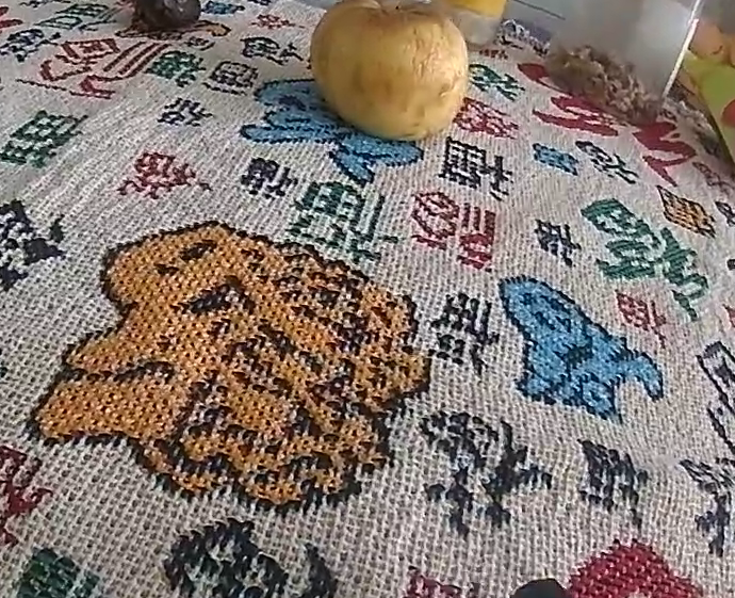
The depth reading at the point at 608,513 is 6.0 inches.
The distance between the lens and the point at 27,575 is 4.1 inches.
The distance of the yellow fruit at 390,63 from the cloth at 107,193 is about 4.5 inches.
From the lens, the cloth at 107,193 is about 7.7 inches away.
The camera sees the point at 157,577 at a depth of 4.4 inches.
